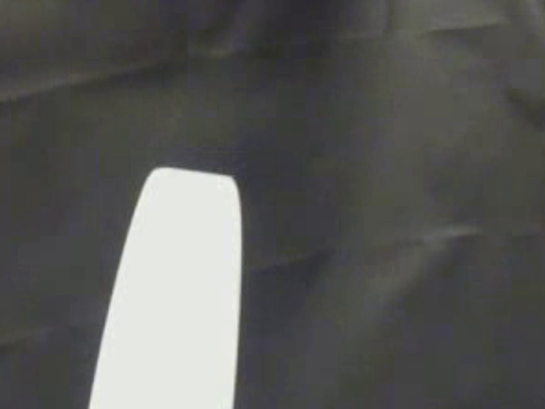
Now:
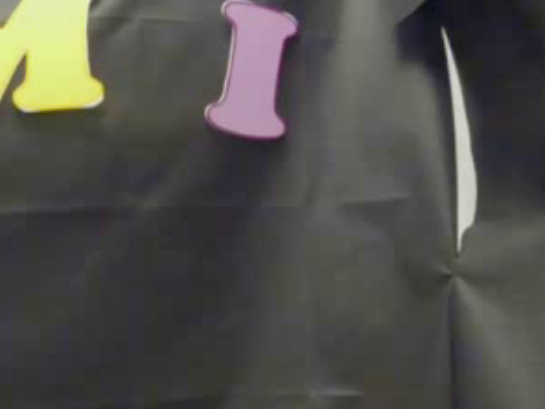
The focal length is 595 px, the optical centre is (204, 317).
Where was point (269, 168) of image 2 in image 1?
[341, 2]
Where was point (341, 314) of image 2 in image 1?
[448, 152]
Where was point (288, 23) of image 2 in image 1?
out of view
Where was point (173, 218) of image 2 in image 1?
[250, 65]
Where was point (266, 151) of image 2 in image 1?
out of view
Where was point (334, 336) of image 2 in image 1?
[443, 177]
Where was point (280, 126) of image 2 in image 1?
out of view
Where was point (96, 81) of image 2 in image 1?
out of view
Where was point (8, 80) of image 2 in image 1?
out of view
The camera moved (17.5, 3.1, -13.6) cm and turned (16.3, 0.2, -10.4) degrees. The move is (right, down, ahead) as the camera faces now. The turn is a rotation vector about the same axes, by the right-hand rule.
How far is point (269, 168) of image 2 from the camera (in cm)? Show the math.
Match in image 1: (341, 2)
Lens distortion: too large to triangulate
Estimated depth: about 105.2 cm
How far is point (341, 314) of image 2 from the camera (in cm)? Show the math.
Match in image 1: (448, 152)
Lens distortion: too large to triangulate
Estimated depth: about 106.2 cm
